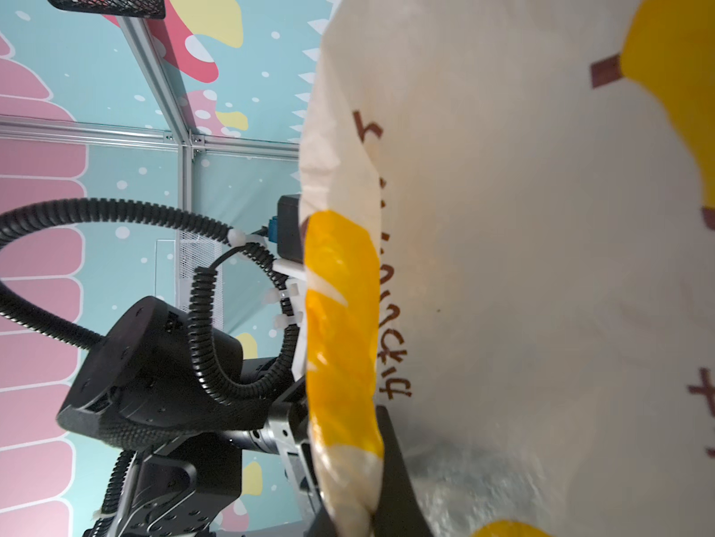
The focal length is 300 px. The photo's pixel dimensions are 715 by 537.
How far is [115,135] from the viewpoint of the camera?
2.382 ft

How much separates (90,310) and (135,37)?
1.754 feet

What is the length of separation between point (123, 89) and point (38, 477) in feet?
2.433

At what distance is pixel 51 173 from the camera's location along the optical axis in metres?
0.698

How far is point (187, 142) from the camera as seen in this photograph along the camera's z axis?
2.496 ft

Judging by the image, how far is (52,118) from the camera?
2.260 ft

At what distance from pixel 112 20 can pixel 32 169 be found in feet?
1.390

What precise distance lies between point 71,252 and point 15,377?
0.250 metres

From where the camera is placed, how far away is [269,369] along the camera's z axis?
0.631 ft

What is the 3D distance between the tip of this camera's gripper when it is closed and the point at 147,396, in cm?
13.2

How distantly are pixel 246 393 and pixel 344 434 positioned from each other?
12.8 cm

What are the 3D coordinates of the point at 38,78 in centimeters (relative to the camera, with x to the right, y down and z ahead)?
(-59.8, -33.5, 58.1)

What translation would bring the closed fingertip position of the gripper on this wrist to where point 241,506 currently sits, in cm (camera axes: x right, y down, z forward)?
(-27.2, 47.4, 64.1)

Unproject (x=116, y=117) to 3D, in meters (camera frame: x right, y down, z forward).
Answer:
(-0.545, -0.322, 0.697)

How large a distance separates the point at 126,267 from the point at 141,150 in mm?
271

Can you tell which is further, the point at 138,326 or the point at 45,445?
the point at 45,445

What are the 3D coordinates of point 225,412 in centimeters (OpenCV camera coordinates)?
(-7.4, 7.6, 17.7)

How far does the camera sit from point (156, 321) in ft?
0.550

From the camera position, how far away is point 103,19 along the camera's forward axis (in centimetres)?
47.7

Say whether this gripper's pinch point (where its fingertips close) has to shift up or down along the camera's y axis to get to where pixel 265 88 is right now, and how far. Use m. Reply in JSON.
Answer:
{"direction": "up", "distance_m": 0.408}

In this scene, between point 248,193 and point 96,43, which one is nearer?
point 96,43

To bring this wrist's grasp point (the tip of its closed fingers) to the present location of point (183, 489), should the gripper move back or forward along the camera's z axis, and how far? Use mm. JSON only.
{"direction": "forward", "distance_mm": 109}

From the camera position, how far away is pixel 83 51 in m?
0.529

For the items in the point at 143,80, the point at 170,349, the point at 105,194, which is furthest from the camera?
the point at 105,194

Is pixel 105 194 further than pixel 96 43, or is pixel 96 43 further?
pixel 105 194

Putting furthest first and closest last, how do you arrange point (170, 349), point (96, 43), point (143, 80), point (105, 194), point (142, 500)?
point (105, 194) > point (143, 80) > point (96, 43) > point (142, 500) > point (170, 349)

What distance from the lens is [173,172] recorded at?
2.527 feet
